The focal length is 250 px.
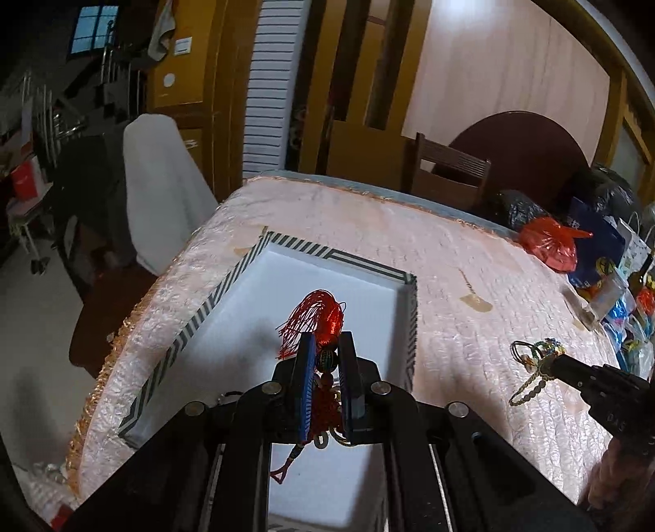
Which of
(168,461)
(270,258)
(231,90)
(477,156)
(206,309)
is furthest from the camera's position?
(477,156)

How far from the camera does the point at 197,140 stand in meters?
0.89

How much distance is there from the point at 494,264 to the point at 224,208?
1.993 ft

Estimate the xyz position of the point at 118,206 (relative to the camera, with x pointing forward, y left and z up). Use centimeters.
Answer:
(56.9, 66.1, 21.7)

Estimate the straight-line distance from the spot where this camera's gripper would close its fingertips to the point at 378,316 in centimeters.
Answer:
20.2

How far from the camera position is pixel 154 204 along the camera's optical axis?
0.62 metres

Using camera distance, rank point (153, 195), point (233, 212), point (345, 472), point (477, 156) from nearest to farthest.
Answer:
point (345, 472) < point (233, 212) < point (153, 195) < point (477, 156)

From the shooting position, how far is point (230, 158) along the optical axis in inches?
40.17

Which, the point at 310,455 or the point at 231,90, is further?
the point at 231,90

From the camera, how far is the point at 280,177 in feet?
2.04

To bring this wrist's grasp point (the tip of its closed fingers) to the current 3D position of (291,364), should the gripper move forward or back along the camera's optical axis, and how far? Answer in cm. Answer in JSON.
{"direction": "back", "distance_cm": 3.3}

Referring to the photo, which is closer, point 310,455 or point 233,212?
point 310,455

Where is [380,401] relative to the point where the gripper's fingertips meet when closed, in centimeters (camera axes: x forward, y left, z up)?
(-5.7, -1.7, -0.6)

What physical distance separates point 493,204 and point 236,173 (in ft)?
3.88

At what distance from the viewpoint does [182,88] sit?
2.366 feet

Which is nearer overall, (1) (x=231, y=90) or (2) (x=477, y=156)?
(1) (x=231, y=90)

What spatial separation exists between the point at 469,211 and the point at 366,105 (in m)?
0.67

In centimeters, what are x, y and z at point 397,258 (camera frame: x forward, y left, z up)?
(43.3, -12.2, 2.9)

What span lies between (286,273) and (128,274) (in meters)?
0.76

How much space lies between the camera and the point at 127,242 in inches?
24.32

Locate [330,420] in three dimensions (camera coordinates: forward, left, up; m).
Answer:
(0.102, -0.001, -0.067)

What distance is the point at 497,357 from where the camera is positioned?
0.974ft

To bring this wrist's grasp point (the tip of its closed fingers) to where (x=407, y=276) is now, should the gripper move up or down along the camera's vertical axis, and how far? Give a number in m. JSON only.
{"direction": "up", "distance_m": 0.033}

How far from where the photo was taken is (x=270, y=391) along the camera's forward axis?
7.6 centimetres

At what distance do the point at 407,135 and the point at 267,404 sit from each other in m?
1.30

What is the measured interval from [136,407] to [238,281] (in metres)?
0.20

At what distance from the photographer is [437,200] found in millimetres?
987
